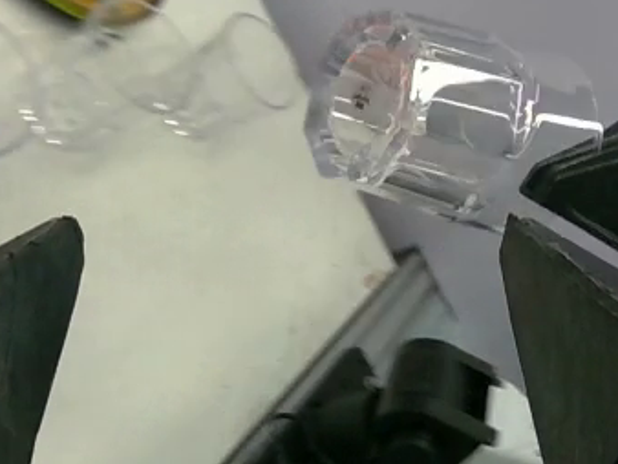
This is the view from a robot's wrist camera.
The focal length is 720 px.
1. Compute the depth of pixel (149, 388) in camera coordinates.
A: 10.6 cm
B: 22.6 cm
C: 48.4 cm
C
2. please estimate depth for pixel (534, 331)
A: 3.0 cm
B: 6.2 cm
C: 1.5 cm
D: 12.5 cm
D
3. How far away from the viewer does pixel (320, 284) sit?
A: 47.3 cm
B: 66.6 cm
B
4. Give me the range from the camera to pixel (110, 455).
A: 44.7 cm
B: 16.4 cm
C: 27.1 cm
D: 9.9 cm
A
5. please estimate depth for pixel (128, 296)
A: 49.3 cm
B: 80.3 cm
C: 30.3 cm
A
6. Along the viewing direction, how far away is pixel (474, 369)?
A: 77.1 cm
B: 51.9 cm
B
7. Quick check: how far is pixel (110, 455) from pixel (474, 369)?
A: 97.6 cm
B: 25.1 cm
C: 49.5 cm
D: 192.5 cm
B
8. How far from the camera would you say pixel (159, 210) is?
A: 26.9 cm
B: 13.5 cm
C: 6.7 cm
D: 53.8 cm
D
